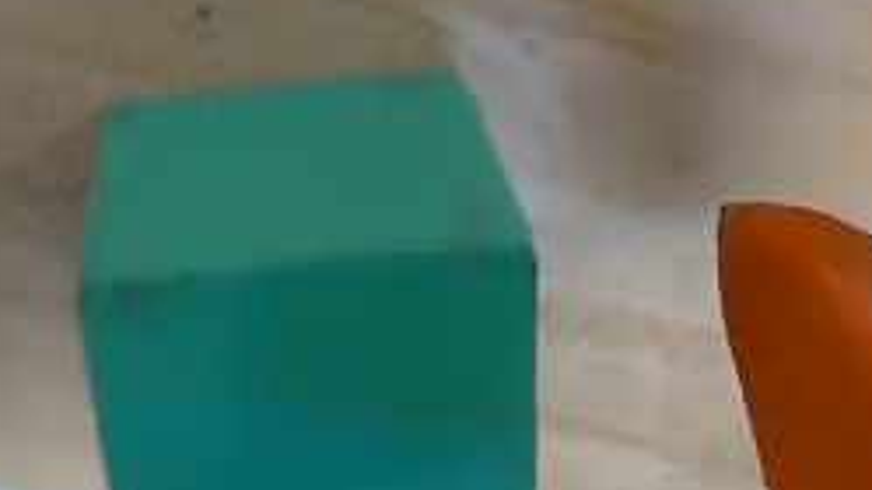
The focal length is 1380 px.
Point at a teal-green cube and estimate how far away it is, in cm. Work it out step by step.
Position in the image: (309, 285)
Edges: (89, 362), (532, 325)
Size in the image = √((532 − 89)² + (362 − 325)²) = 445 px
Real size ≈ 3.8 cm
Distance from the camera = focal length × real size / size in the image = 1380 × 3.8 / 445 = 11.8 cm
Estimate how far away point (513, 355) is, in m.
0.119
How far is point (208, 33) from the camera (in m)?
0.151
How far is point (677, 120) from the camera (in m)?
0.157
